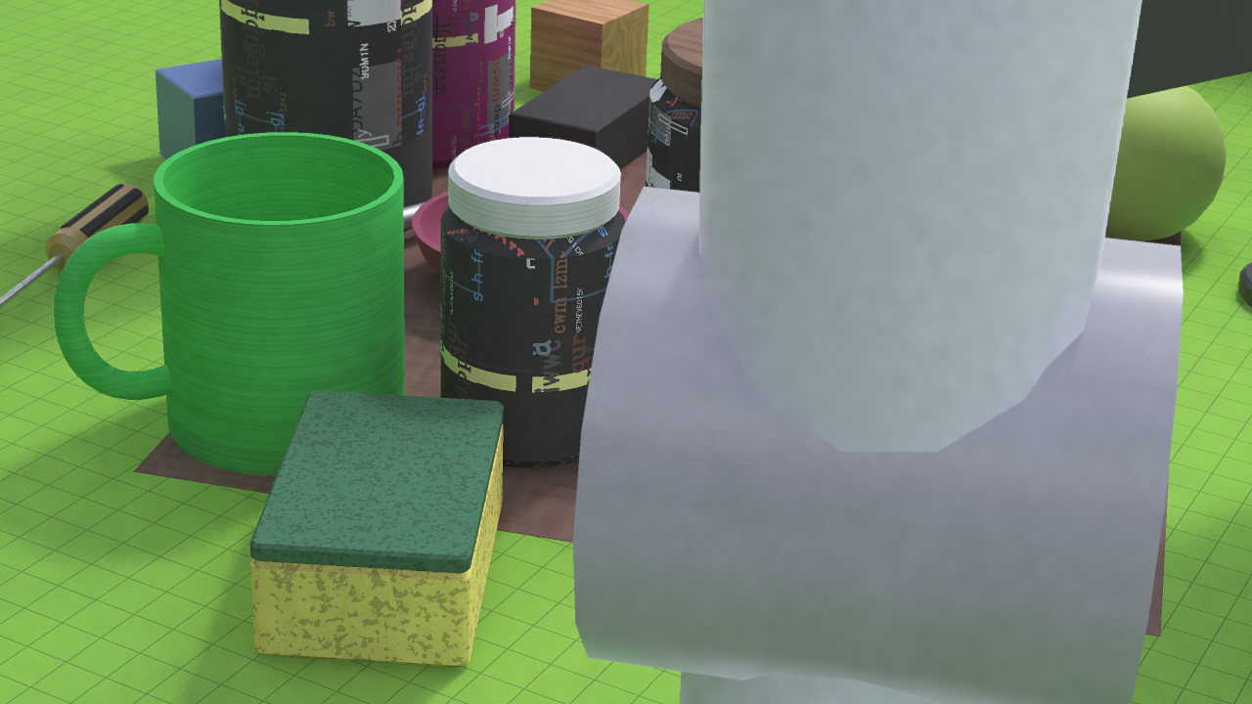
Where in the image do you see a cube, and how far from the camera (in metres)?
(587, 38), 1.086 metres

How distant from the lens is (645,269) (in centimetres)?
40.1

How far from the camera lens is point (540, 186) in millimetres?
731

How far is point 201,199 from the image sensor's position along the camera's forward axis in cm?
78.3

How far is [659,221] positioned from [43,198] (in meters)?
0.614

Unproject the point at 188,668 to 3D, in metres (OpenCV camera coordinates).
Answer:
(-0.128, 0.093, 0.655)

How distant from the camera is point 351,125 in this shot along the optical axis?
91.1 cm

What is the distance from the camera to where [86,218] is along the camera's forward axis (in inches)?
35.58

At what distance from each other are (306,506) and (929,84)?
1.198 ft

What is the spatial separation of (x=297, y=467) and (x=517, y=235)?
0.107 metres

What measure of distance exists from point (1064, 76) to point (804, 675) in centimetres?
12.9

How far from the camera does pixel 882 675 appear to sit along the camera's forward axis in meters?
0.404

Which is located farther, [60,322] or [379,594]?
[60,322]

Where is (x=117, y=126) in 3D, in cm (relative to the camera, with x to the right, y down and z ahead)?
(-23.8, -10.6, 104.7)

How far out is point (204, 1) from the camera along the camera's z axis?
1221mm

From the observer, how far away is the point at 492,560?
715 mm

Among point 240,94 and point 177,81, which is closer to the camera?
point 240,94

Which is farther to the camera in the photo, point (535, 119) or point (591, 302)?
point (535, 119)

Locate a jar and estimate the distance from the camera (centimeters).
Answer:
[527, 286], 73.2 centimeters
